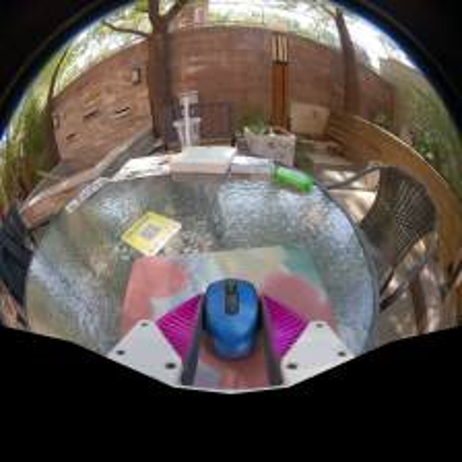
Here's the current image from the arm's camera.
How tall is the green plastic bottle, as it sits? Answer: Roughly 21 millimeters
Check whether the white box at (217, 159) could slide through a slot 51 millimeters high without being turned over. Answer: Yep
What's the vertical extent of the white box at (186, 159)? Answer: Roughly 31 millimeters
